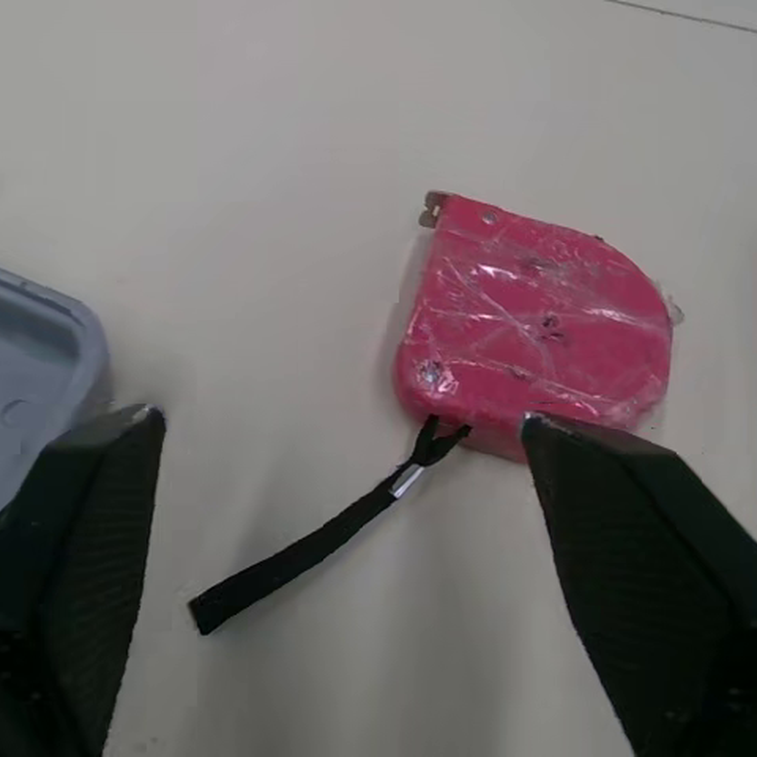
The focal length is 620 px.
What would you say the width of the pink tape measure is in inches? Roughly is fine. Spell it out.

two inches

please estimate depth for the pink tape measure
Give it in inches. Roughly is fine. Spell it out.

five inches

